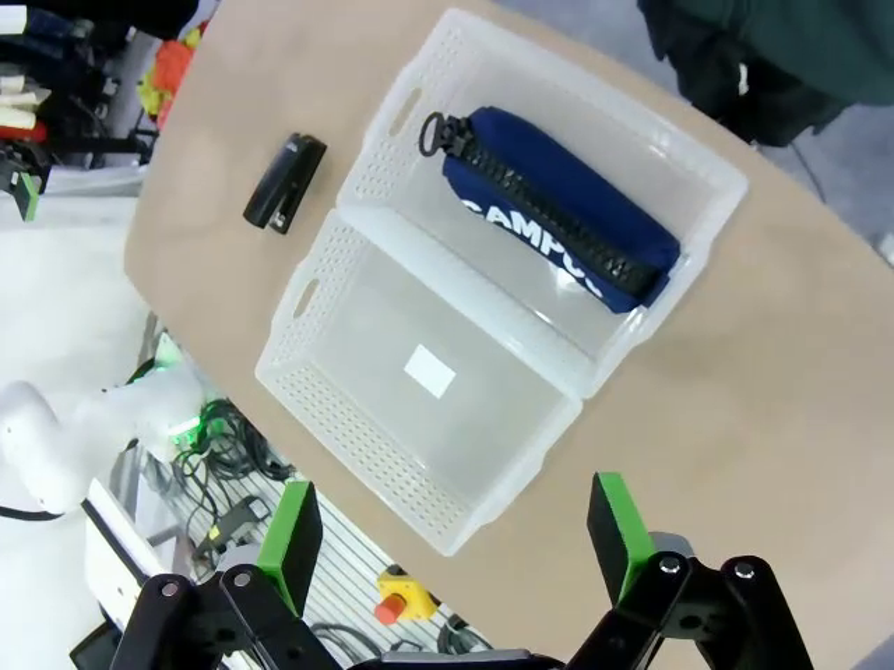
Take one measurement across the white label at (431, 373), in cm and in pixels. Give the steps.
Real size ≈ 5.0 cm
Edges: (410, 356), (447, 386)
Size in the image = √((447 − 410)² + (386 − 356)²) = 48 px
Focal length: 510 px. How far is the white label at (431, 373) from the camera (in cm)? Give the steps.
Distance = focal length × real size ÷ size in the image = 510 × 5.0 ÷ 48 = 53.1 cm
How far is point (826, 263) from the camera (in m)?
0.347
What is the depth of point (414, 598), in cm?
69.1
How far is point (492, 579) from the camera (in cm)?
53.7
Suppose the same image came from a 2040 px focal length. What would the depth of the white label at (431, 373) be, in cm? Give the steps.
Distance = focal length × real size ÷ size in the image = 2040 × 5.0 ÷ 48 = 212.5 cm
